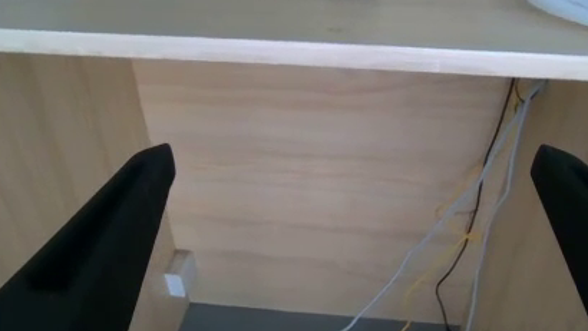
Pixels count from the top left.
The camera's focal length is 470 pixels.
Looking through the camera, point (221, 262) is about 1.15 metres away.
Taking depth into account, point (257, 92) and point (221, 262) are 0.49 metres apart.
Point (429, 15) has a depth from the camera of 0.37 metres.
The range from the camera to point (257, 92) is 0.86 metres.
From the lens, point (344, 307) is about 1.17 metres away.
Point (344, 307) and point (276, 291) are 0.18 metres apart.
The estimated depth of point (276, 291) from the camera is 1.18 metres.
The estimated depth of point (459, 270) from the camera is 1.01 metres.
